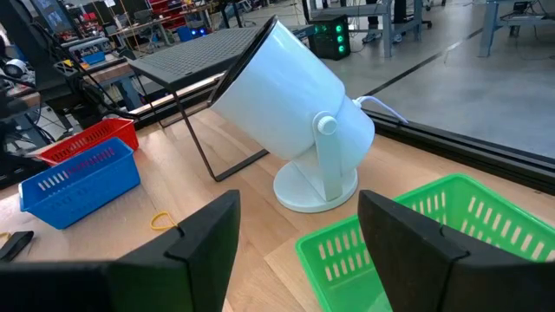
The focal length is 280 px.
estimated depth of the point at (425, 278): 7 cm
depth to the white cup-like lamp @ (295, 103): 24 cm
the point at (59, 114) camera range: 60 cm
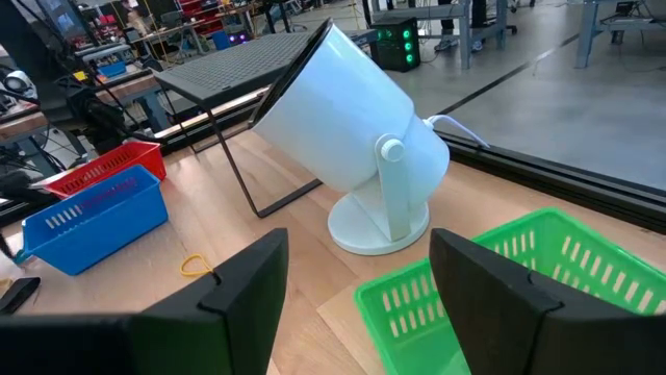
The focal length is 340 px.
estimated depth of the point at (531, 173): 33 cm
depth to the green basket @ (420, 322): 23 cm
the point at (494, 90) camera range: 244 cm
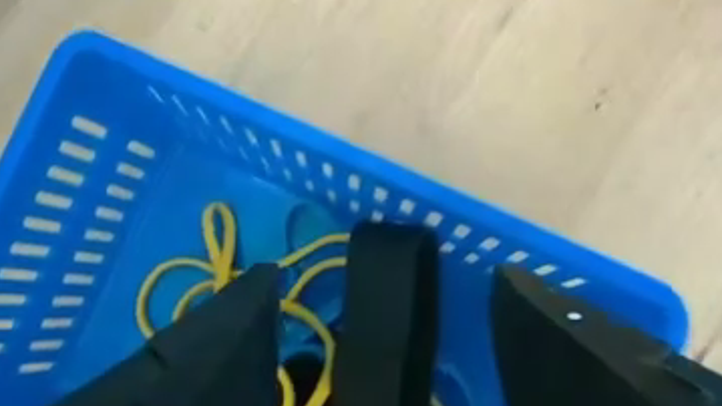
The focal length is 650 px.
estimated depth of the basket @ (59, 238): 17 cm
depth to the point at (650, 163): 20 cm
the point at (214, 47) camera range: 21 cm
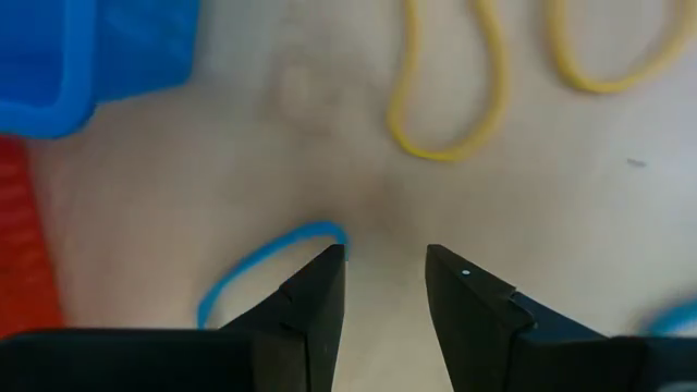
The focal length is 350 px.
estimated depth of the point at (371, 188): 11 cm
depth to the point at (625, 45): 10 cm
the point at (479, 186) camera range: 11 cm
